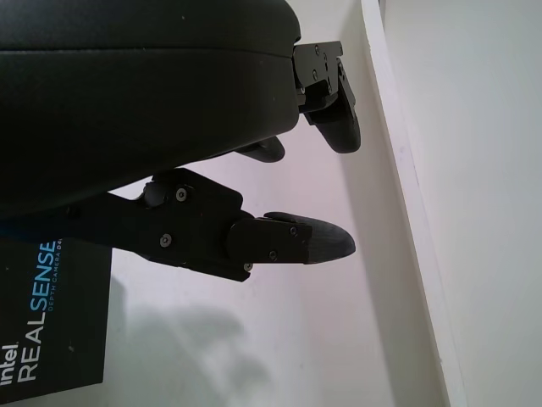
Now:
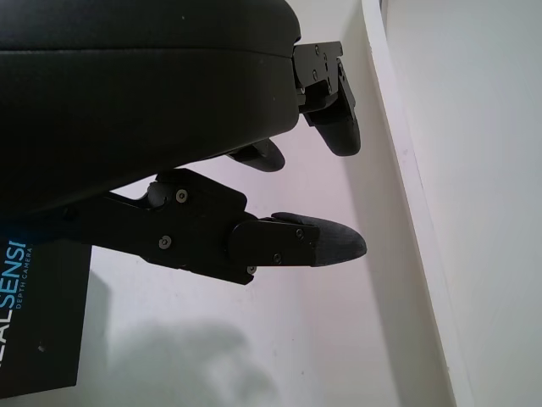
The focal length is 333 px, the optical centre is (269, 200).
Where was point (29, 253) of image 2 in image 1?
[57, 258]
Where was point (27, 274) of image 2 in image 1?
[57, 277]
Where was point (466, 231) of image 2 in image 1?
[459, 228]
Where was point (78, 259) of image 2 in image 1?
[100, 261]
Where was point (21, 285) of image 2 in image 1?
[52, 288]
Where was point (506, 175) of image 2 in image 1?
[498, 174]
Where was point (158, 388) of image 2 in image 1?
[169, 383]
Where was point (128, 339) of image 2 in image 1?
[141, 336]
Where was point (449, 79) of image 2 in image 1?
[445, 79]
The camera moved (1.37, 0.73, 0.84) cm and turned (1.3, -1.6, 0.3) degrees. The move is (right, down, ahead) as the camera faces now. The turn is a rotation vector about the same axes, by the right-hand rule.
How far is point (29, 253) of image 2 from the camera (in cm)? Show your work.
In image 1: (57, 258)
Lens distortion: small
Without the rotation = (57, 258) rotated by (-1.3, 1.6, -0.3) degrees = (69, 266)
Disparity in x = 69 - 29 = 40 px
Pixels from centre = 69 - 269 = -200 px
Depth = (focal length * move right - pixels from centre * move ahead) / disparity = (333 * 1.37 - (-200) * 0.84) / 40 = (456.21 - (-168)) / 40 = 624.21 / 40 = 15.6 cm
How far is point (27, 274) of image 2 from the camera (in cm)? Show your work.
In image 1: (57, 277)
Lens distortion: small
Without the rotation = (57, 277) rotated by (-1.3, 1.6, -0.3) degrees = (69, 285)
Disparity in x = 69 - 27 = 42 px
Pixels from centre = 69 - 269 = -200 px
Depth = (focal length * move right - pixels from centre * move ahead) / disparity = (333 * 1.37 - (-200) * 0.84) / 42 = (456.21 - (-168)) / 42 = 624.21 / 42 = 14.9 cm
